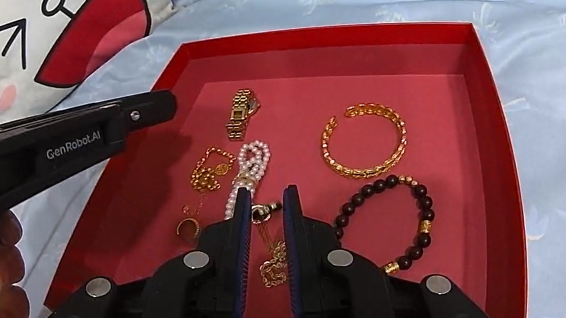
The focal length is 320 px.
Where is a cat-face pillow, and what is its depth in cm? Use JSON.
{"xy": [60, 5], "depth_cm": 32.7}
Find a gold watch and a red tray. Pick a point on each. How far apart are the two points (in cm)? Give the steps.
Gold watch: pixel (241, 108), depth ≈ 24.9 cm
Red tray: pixel (493, 93), depth ≈ 14.7 cm
Offset across the image ≈ 14.7 cm
Depth offset = 24.9 - 14.7 = 10.2 cm
Distance = √(offset across the image² + depth offset²) = √(14.7² + 10.2²) = 17.9 cm
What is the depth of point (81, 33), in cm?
35.1
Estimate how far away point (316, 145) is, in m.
0.219
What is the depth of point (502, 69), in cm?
19.2
